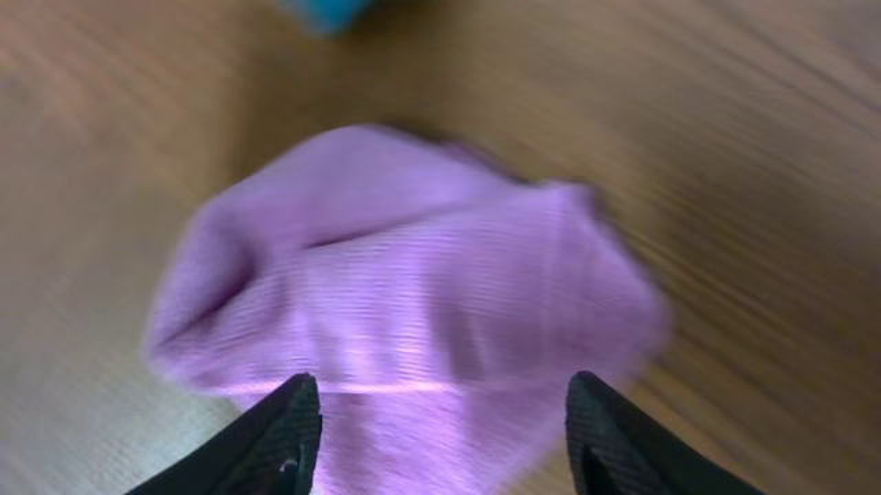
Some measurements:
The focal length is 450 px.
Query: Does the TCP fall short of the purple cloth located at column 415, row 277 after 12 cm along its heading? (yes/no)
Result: no
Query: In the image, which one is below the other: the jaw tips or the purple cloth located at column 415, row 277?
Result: the jaw tips
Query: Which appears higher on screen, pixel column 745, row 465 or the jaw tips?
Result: the jaw tips
